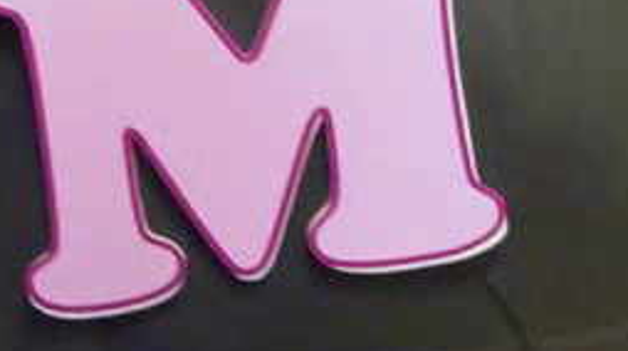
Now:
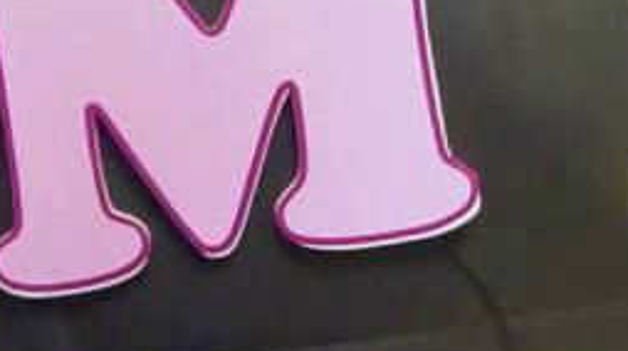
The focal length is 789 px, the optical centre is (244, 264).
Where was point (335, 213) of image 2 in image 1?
[366, 237]
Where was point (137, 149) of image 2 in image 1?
[173, 172]
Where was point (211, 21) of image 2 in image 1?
[246, 47]
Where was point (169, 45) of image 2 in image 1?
[205, 71]
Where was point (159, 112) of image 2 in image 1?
[195, 136]
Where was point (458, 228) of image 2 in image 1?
[485, 251]
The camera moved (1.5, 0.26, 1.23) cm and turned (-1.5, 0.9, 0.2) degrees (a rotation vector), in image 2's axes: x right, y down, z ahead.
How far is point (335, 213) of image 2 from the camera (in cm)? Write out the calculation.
Match in image 1: (366, 237)
Lens distortion: too large to triangulate
Estimated depth ≈ 58.8 cm
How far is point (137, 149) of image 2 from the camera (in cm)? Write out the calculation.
Match in image 1: (173, 172)
Lens distortion: too large to triangulate
Estimated depth ≈ 55.5 cm
